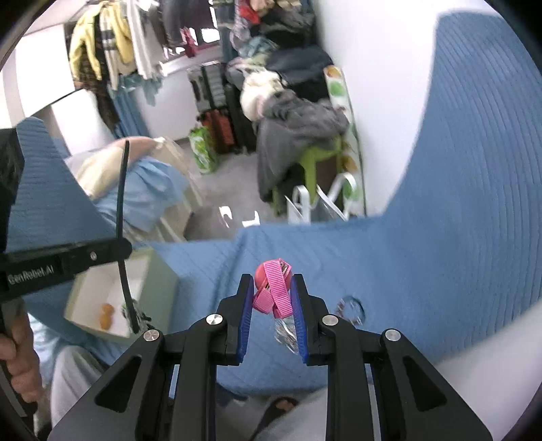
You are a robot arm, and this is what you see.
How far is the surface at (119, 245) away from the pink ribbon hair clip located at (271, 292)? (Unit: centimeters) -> Straight line: 13.0 centimetres.
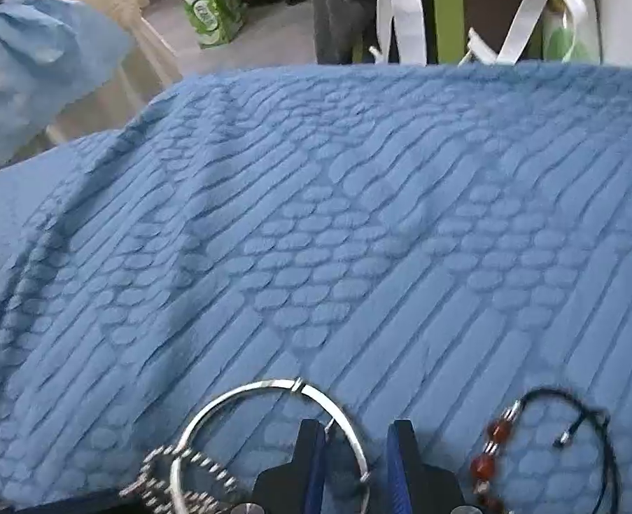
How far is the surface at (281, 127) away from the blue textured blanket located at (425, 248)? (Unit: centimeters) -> Straight line: 10.6 centimetres.
